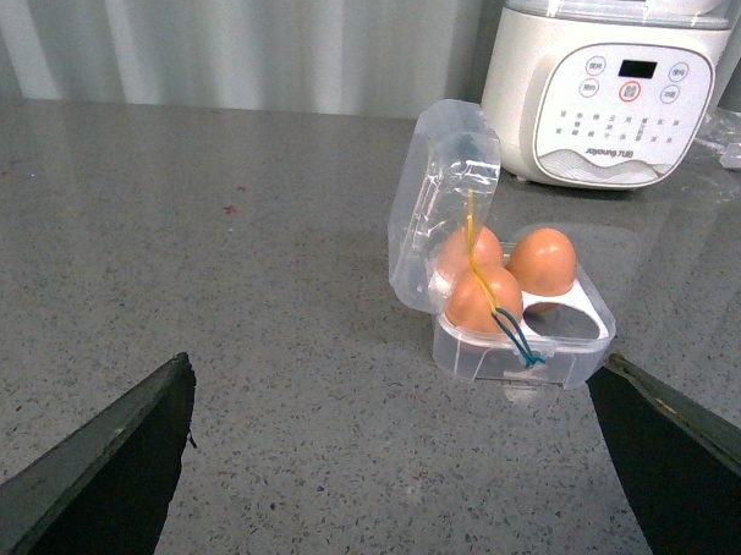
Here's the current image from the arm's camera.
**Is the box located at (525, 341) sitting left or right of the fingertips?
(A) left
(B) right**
(B)

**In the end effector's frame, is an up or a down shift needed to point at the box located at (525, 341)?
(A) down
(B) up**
(A)

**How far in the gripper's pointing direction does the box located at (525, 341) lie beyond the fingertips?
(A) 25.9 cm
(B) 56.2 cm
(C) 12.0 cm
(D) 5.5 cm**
(C)

